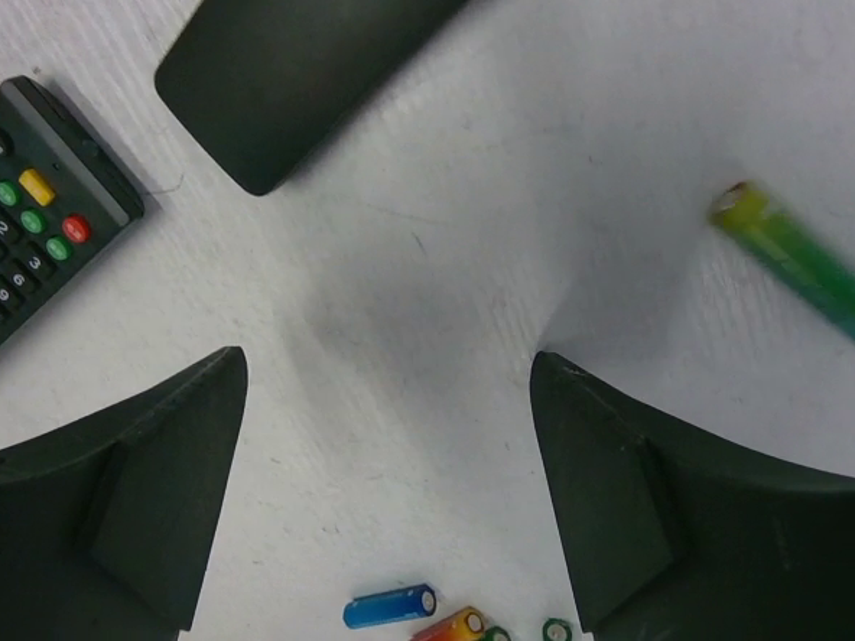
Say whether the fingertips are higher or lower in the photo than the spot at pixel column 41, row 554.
Higher.

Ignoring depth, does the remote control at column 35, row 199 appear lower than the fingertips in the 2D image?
No.

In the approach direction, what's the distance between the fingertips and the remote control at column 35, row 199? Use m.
0.040 m.

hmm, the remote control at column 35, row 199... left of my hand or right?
Left.

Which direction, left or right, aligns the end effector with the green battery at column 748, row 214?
Right.

